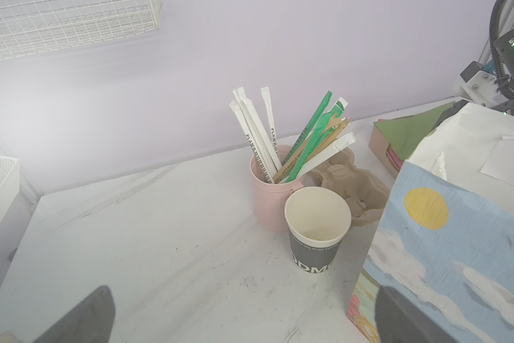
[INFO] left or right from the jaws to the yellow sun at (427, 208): right
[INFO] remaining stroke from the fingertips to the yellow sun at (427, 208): 3.6 inches
